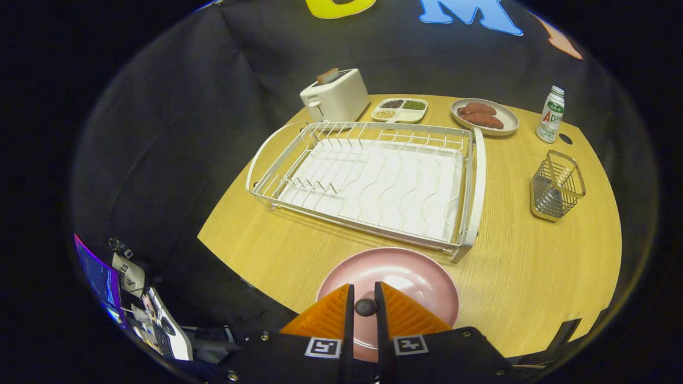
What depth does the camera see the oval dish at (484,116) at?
Maybe 392 millimetres.
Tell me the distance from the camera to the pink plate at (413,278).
The pink plate at (413,278) sits about 225 millimetres away.
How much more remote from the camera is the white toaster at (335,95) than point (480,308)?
Close to 275 millimetres.
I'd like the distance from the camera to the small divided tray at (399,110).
Around 510 millimetres.
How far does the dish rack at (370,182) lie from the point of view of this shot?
Looks like 368 millimetres.
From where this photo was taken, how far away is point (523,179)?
About 262 millimetres from the camera.
